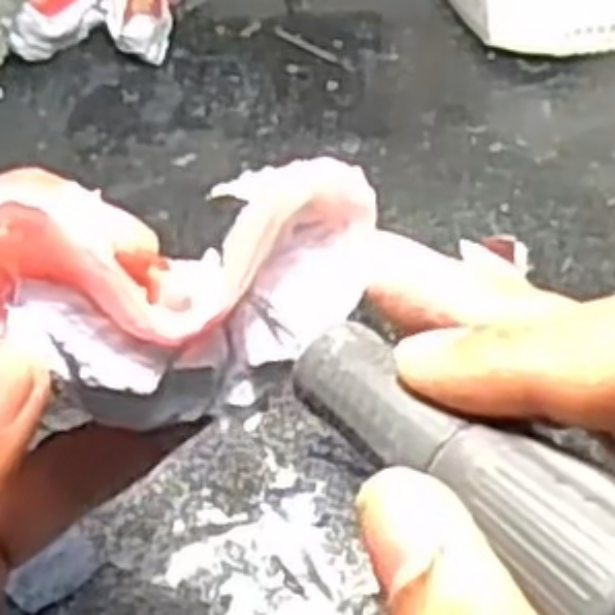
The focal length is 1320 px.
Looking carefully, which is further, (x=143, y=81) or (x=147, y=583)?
(x=143, y=81)

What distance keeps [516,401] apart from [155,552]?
0.669ft

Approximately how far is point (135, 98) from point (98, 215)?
1.119 feet

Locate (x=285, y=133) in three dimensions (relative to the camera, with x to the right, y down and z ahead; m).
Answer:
(-0.008, -0.068, 0.511)

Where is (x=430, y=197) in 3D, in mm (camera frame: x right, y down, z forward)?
(44, -40, 476)

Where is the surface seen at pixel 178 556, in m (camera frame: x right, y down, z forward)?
(-0.035, 0.068, 0.368)

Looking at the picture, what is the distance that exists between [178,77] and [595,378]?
400mm

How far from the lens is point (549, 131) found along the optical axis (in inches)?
19.61

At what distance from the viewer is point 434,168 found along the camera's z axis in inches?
19.22

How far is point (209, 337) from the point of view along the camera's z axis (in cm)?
23.3

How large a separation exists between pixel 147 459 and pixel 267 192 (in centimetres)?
6.9

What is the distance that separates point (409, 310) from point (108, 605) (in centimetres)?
17.1

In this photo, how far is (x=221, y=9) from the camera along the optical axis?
594mm

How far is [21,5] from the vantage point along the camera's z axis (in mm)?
550

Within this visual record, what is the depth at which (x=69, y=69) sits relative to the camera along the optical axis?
0.569 metres

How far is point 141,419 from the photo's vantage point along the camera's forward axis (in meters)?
0.239

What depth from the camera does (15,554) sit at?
0.266 meters

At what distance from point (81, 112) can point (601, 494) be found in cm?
40.2

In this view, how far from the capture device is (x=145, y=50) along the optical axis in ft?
1.775
